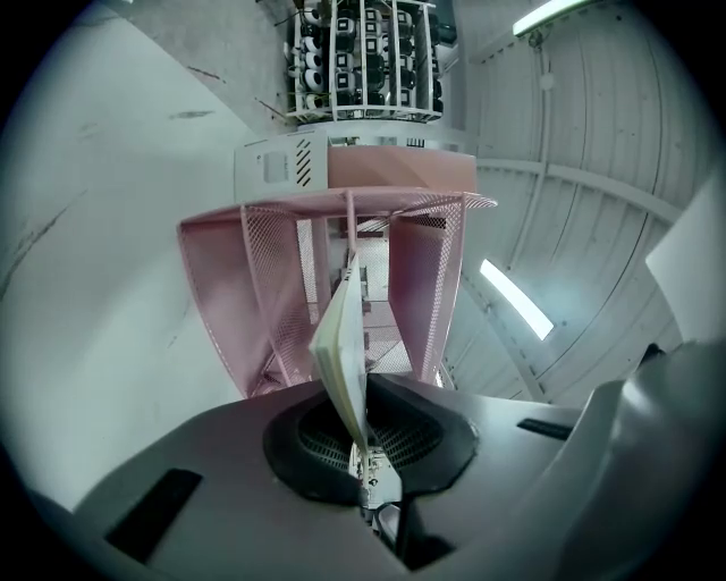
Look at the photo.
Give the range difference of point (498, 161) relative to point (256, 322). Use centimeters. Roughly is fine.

135 centimetres.

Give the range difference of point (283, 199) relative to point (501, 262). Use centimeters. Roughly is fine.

Roughly -193 centimetres.

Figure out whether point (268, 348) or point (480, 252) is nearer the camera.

Pretty sure it's point (268, 348).

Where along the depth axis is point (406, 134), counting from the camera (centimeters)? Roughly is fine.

I'd say 213 centimetres.

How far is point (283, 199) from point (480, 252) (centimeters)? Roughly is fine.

Just about 317 centimetres.

